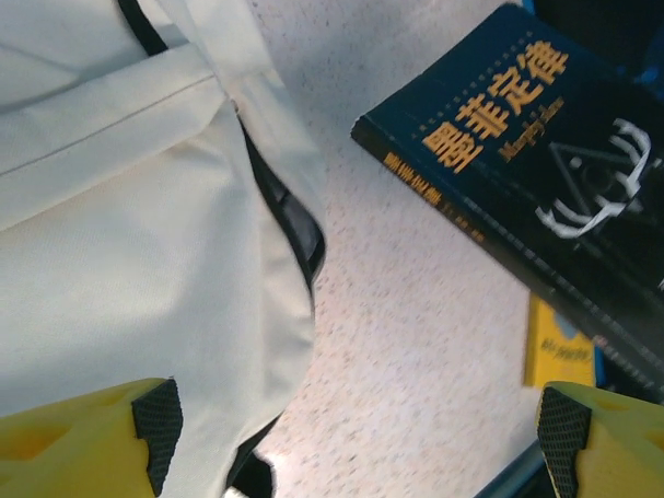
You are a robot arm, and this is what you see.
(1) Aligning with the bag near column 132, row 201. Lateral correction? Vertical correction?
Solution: 102 mm to the left, 3 mm up
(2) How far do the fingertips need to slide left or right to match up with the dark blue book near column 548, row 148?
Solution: 106 mm to the right
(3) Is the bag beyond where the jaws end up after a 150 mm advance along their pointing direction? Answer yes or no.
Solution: No
